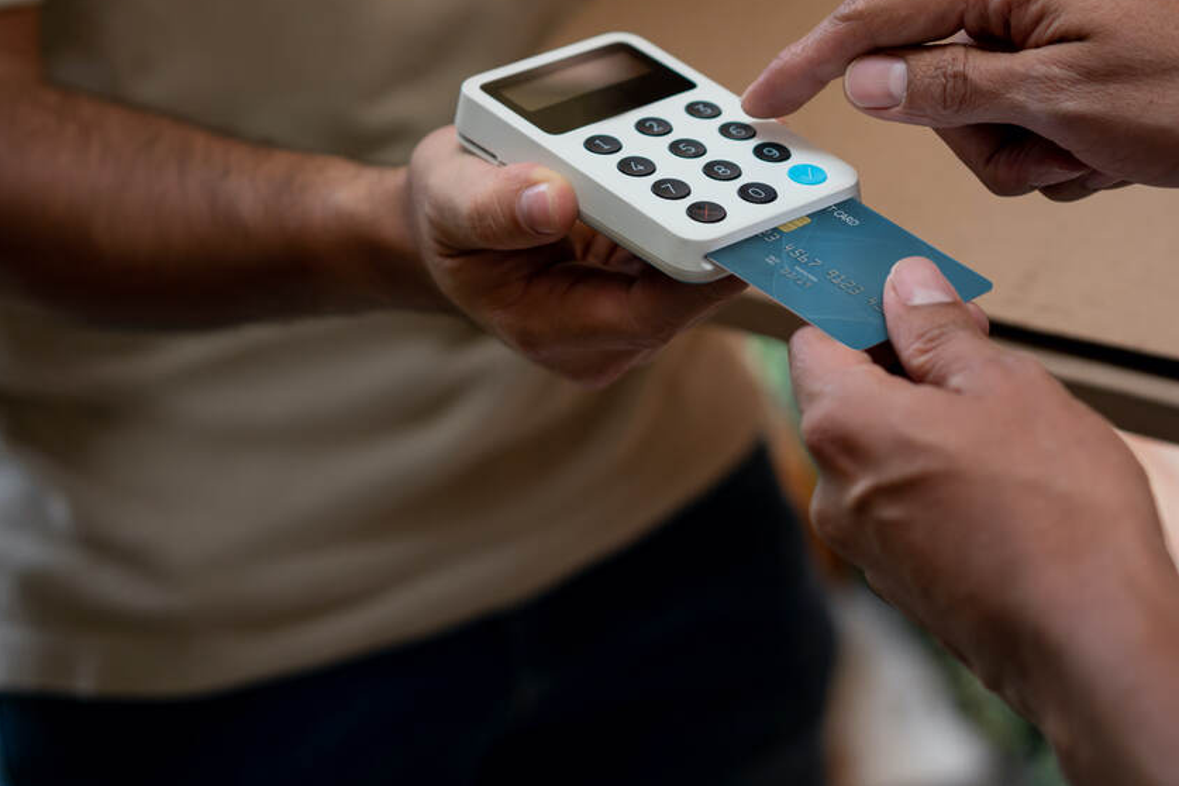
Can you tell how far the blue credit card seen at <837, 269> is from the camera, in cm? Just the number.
68.1
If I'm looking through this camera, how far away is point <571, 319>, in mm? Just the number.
752
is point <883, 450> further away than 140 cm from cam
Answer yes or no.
no
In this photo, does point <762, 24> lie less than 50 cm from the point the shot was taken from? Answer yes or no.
no
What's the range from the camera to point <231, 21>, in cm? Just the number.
90.7
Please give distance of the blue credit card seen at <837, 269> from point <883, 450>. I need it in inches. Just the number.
3.1
